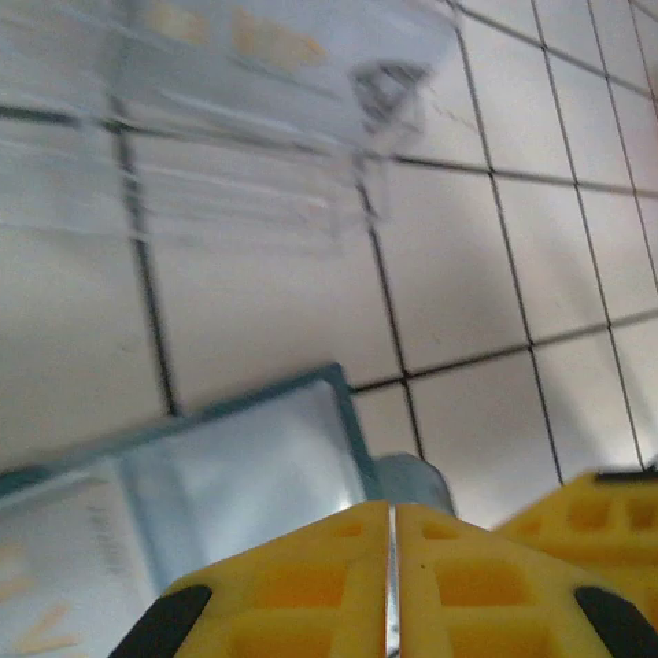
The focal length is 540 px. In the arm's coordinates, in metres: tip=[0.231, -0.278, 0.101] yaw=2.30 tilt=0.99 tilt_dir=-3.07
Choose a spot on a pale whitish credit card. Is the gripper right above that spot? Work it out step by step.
Pale whitish credit card: at (48, 579)
Spot straight below the gripper: (187, 508)
Offset right in the picture ≈ -0.033 m
Offset up in the picture ≈ -0.015 m
Picture right, in the arm's axes = (cos(yaw), sin(yaw)) = (cos(2.30), sin(2.30)) = (-0.666, 0.746)
Picture up, in the arm's axes = (-sin(yaw), cos(yaw)) = (-0.746, -0.666)
Move = offset right · picture right + offset up · picture up = -0.033 · (-0.666, 0.746) + (-0.015) · (-0.746, -0.666) = (0.033, -0.015) m
New position = tip + move = (0.231, -0.278) + (0.033, -0.015) = (0.264, -0.293) m
Distance to move = √(0.033² + (-0.015)²) = 0.036 m
Lined up (within 0.02 m)? 0.036 ≥ 0.02, so no
